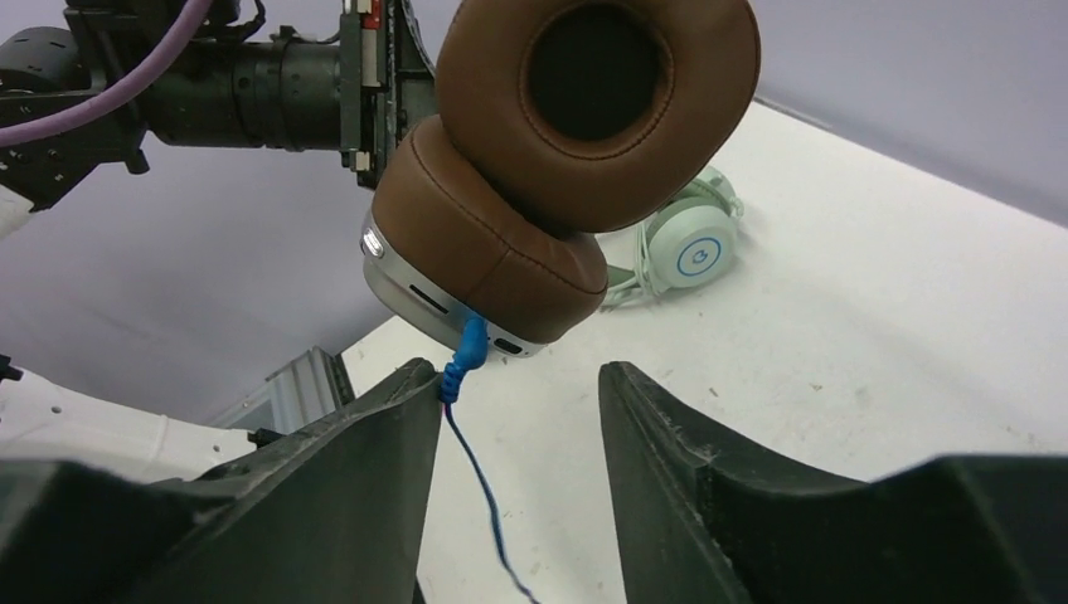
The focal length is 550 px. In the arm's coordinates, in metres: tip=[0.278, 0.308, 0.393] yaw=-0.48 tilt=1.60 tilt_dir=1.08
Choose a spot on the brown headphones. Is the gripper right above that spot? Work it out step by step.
Brown headphones: pixel (595, 88)
Where the gripper would land: (519, 367)
Offset right in the picture ≈ 0.039 m
Offset up in the picture ≈ 0.043 m
Picture right, in the arm's axes = (cos(yaw), sin(yaw)) = (cos(-0.48), sin(-0.48)) = (0.887, -0.462)
Picture up, in the arm's axes = (-sin(yaw), cos(yaw)) = (0.462, 0.887)
Move = offset right · picture right + offset up · picture up = 0.039 · (0.887, -0.462) + 0.043 · (0.462, 0.887) = (0.054, 0.020) m
New position = tip + move = (0.278, 0.308) + (0.054, 0.020) = (0.332, 0.328) m
Distance to move = √(0.054² + 0.020²) = 0.058 m
Lined up (within 0.02 m)? 0.058 ≥ 0.02, so no
